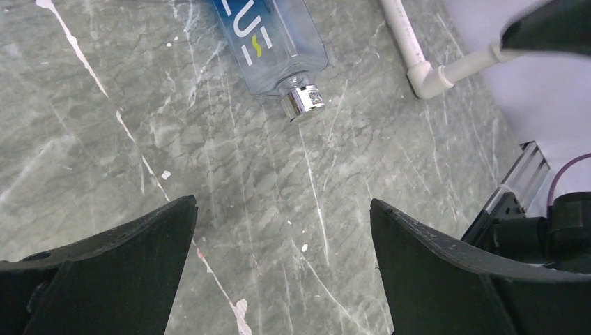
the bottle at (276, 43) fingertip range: 14cm.
